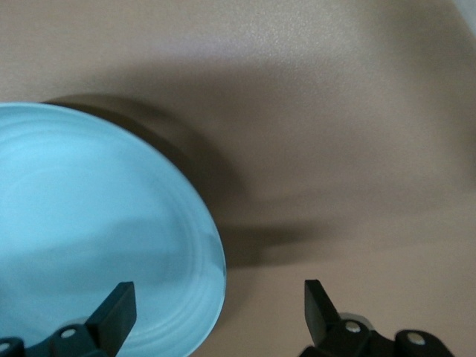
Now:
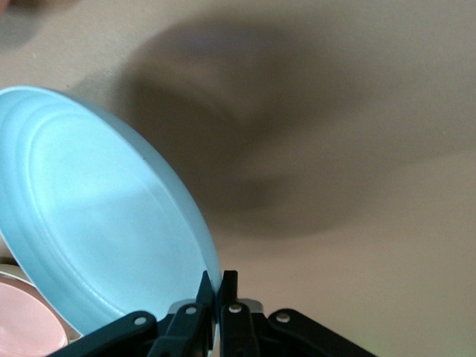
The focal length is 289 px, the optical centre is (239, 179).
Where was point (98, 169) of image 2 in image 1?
out of view
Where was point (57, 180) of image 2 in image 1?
out of view
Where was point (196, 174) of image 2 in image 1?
out of view
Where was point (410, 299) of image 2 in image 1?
out of view
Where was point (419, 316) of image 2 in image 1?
out of view
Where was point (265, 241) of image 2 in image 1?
out of view
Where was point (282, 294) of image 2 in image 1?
out of view
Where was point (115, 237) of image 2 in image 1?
out of view
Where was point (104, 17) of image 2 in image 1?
out of view
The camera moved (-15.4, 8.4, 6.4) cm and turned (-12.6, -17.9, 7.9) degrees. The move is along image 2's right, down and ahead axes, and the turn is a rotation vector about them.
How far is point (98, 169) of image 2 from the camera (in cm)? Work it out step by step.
In image 1: out of view, so can't triangulate
Depth by eye: about 17.2 cm
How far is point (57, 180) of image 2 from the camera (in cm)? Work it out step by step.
In image 1: out of view, so can't triangulate
Depth by eye: about 18.5 cm
